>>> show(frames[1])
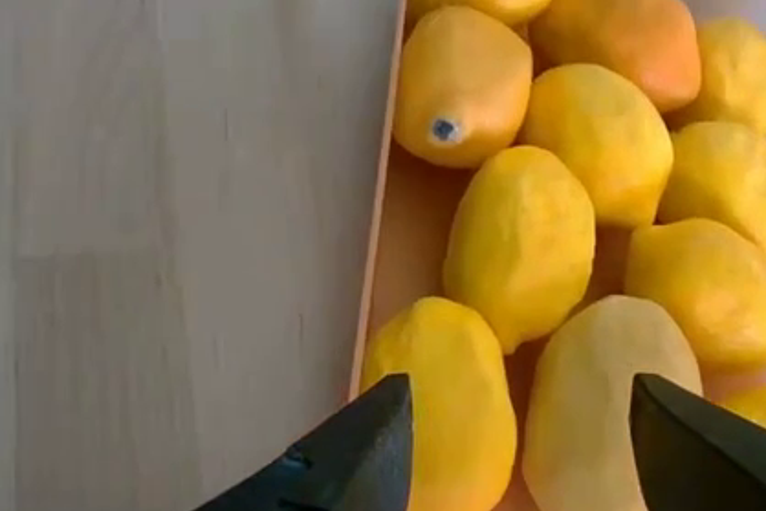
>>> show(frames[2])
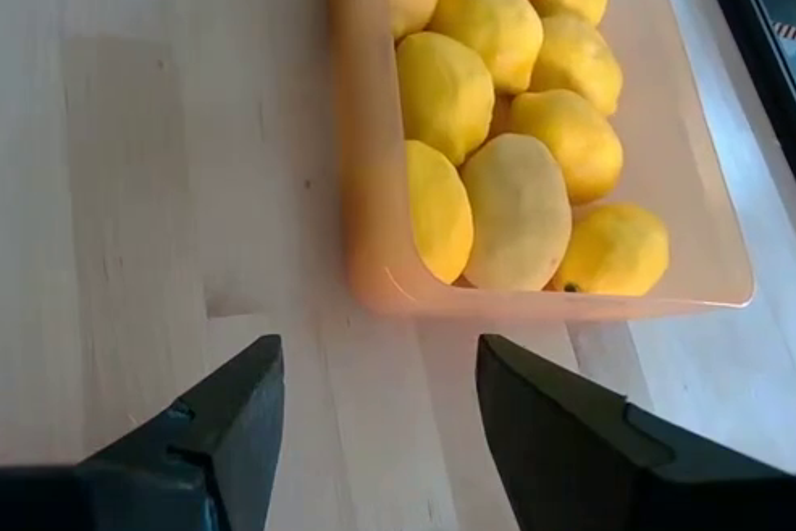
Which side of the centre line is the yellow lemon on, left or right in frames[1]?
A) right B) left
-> A
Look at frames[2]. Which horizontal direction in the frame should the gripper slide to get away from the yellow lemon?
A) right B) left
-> B
